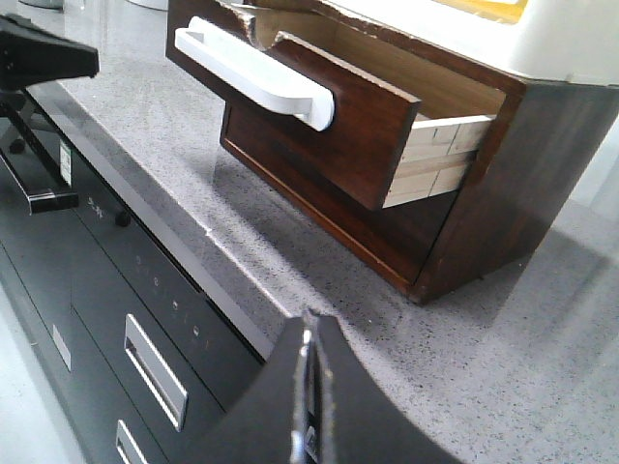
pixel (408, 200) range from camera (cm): 34.4
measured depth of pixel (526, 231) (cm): 51.9
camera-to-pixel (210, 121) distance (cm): 68.4
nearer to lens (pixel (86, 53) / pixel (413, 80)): pixel (86, 53)
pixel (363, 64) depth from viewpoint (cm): 50.5
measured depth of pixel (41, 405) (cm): 108.3
